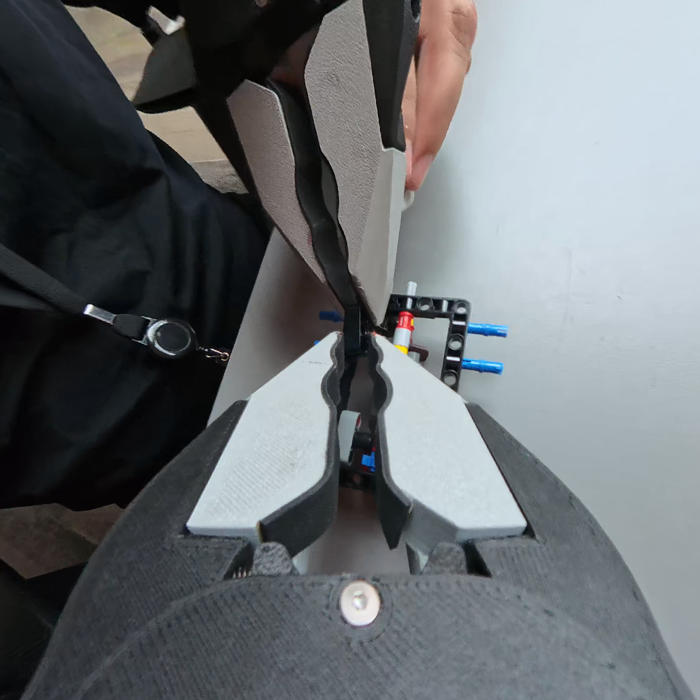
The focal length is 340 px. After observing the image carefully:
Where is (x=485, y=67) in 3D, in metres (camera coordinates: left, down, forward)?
(-0.084, -0.172, 0.217)

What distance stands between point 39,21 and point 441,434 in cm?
31.8

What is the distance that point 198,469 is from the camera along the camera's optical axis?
7.5cm

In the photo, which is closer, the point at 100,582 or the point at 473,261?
the point at 100,582

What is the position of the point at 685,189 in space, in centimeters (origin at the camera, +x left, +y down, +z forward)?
(-15.3, -7.2, 15.5)

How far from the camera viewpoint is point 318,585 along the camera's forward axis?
5.0cm

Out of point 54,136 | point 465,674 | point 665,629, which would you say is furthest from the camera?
point 54,136

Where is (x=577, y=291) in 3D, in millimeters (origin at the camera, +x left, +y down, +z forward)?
(-108, -26, 159)

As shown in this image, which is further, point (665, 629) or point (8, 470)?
point (8, 470)

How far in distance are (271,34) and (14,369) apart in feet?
0.761

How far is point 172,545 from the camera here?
0.060 m

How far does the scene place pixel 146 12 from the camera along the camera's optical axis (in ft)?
1.060

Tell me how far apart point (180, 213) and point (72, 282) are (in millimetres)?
95

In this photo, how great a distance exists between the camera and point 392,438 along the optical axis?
8.2 centimetres

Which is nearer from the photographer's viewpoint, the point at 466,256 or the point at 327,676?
the point at 327,676

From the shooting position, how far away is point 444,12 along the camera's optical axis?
13.4 cm

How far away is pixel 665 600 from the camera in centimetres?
11.5

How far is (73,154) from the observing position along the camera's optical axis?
228 mm

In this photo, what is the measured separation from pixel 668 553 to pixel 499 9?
310 mm

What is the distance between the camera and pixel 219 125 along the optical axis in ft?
0.487

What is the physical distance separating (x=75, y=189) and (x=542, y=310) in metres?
0.293

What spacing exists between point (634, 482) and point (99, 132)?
352 mm

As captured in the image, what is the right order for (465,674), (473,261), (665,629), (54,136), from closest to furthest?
(465,674), (665,629), (473,261), (54,136)
